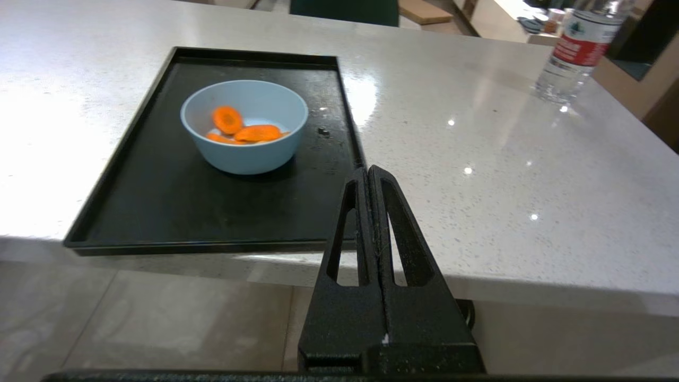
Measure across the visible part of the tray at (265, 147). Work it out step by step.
Physical span ≈ 23.8 cm
Edge pixels: (115, 151), (360, 146)
Span in pixels = √((360 - 115)² + (151 - 146)²) = 245 px
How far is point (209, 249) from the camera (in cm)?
26.5
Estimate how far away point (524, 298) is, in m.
0.307
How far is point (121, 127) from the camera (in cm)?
35.8
